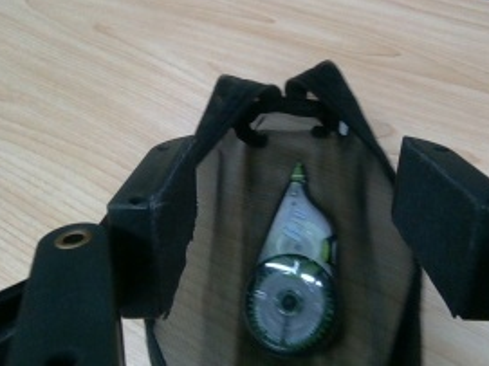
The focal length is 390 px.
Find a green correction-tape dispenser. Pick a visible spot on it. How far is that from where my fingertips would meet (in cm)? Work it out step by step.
Where the fingertips would meet: at (288, 172), depth ≈ 11.2 cm
Green correction-tape dispenser: at (291, 300), depth ≈ 18.9 cm
Forward = object depth - fingertip depth = 18.9 - 11.2 = 7.7 cm
Right of the fingertips ≈ 0.8 cm
Down from the fingertips ≈ 6.6 cm
Total distance = √(forward² + right² + down²) = √(7.7² + 0.8² + 6.6²) = 10.2 cm
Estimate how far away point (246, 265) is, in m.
0.215
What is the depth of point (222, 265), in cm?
21.6
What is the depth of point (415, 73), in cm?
26.6
